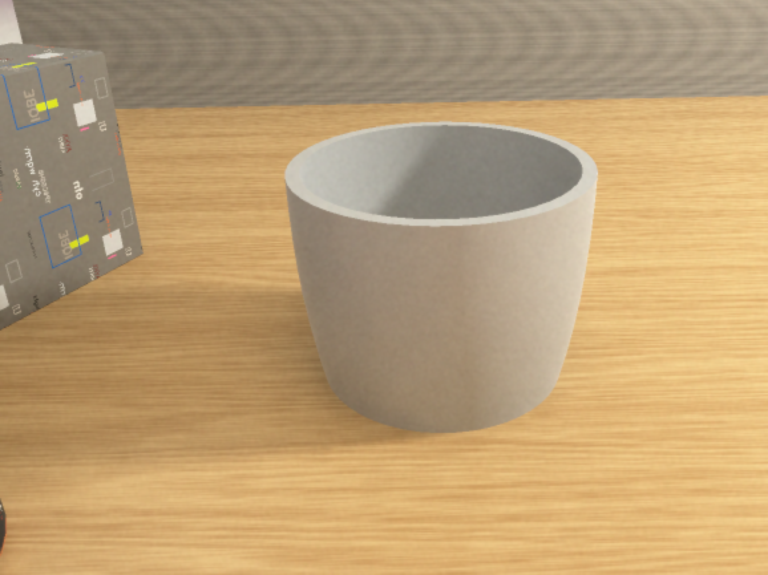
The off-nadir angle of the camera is 62 degrees.
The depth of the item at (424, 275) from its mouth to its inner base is 0.077 m.
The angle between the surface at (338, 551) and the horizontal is 0 degrees.
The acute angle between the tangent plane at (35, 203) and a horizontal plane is 90 degrees.
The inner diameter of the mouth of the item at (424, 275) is 0.098 m.
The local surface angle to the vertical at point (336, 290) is 4 degrees.
